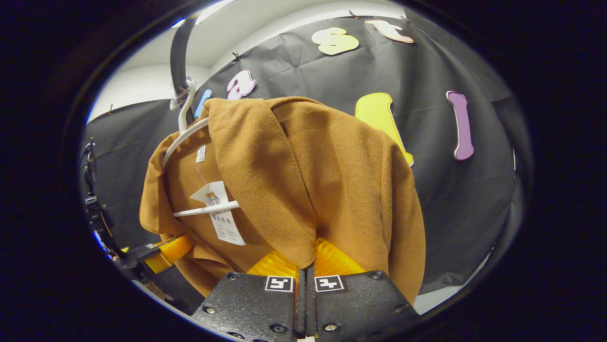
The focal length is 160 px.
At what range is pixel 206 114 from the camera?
11.9 centimetres

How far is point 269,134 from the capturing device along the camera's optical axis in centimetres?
9.9

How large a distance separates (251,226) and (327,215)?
7.8 centimetres

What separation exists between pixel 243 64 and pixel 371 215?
1.022m

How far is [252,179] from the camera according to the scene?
9.5 cm

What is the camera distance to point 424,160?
392 mm

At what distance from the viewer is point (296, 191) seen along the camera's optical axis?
0.110m

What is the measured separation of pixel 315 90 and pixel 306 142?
0.529 meters

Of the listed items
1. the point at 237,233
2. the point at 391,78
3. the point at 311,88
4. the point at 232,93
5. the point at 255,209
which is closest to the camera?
the point at 255,209

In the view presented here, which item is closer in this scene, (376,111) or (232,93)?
(376,111)

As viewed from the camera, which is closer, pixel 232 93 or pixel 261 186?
pixel 261 186

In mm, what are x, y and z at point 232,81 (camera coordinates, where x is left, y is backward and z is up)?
(428, -662, 622)

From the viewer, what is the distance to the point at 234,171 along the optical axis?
9.4 centimetres

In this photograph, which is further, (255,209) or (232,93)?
(232,93)

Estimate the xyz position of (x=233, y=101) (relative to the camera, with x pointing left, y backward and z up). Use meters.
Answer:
(0.061, -0.106, 0.070)

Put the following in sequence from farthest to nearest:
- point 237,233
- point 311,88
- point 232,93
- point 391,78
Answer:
1. point 232,93
2. point 311,88
3. point 391,78
4. point 237,233

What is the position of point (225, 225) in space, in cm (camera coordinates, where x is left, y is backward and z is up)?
(8.6, -14.1, -6.2)

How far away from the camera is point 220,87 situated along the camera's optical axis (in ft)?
2.306

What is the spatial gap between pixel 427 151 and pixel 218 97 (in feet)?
3.609

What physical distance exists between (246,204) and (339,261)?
7.9cm

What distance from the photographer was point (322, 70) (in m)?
0.481

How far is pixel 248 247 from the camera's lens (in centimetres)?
14.6

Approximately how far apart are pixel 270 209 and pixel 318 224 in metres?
0.050
